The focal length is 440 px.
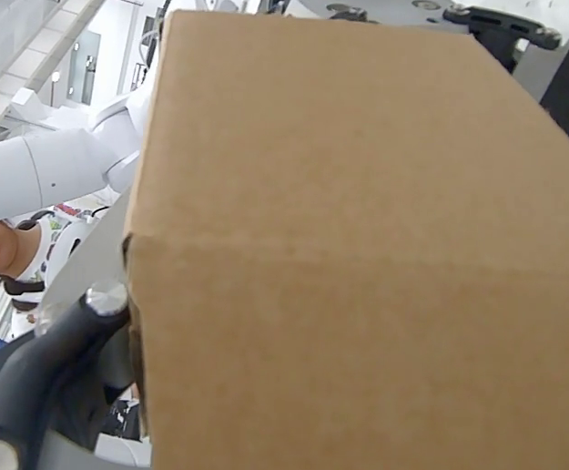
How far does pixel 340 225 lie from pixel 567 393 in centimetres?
3.6

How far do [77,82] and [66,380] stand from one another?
20.502ft

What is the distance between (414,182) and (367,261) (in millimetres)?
21

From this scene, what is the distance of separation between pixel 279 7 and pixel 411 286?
20.7cm

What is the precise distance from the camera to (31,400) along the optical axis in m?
0.061

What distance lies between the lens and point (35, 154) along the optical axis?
1.439ft

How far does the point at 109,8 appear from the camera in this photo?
528.8cm

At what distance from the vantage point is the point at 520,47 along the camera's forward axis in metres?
0.182

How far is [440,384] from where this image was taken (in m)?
0.063

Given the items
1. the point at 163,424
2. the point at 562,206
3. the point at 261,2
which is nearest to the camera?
the point at 163,424

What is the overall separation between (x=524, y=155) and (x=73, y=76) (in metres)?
6.315

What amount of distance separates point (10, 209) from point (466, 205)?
49.0 centimetres

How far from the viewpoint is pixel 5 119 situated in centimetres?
501.0

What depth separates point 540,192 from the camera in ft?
0.264

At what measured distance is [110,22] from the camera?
5.245 m

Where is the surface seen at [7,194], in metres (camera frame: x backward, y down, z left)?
(-0.421, -0.041, 0.305)

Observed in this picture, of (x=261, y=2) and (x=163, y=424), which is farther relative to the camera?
(x=261, y=2)

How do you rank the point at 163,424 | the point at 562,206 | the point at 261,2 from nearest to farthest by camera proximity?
1. the point at 163,424
2. the point at 562,206
3. the point at 261,2

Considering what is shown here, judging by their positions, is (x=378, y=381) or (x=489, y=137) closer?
(x=378, y=381)

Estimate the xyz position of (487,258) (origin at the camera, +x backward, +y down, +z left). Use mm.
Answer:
(-68, 3, -28)

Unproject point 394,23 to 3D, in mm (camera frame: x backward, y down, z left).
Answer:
(-183, -89, -46)

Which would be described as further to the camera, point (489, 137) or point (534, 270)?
point (489, 137)

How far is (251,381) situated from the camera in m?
0.057
